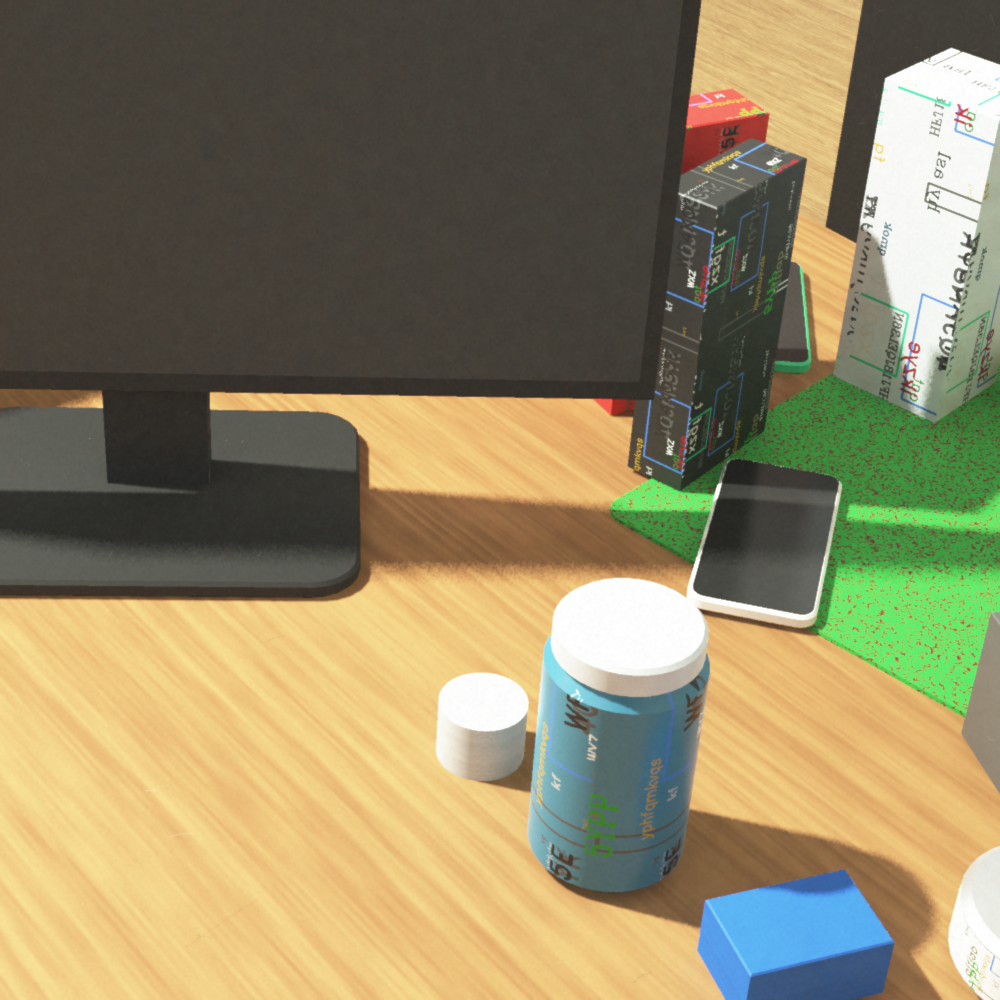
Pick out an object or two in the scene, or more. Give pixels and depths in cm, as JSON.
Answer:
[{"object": "box", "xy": [929, 242], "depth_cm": 117.6}, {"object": "phone", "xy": [766, 543], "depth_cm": 109.6}]

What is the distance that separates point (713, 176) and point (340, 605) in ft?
0.987

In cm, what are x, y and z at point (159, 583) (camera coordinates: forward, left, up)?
(103.8, 17.4, -4.3)

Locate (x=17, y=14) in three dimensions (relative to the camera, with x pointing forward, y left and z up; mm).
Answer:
(946, 225, 226)

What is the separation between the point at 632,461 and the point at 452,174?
230 millimetres

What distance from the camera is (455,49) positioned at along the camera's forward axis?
3.180 ft

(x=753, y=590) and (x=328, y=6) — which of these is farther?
(x=753, y=590)

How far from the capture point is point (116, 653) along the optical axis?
1.004 metres

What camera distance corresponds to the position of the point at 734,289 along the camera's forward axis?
1100 millimetres

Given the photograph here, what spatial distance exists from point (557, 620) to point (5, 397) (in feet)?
1.591

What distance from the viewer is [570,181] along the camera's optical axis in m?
1.012

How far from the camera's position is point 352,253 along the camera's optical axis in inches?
40.44

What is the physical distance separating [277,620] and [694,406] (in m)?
0.262

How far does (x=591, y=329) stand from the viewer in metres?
1.061

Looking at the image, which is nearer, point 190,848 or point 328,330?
point 190,848

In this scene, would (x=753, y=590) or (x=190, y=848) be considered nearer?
(x=190, y=848)

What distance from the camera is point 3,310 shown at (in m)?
1.033

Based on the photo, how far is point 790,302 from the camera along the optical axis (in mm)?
1330
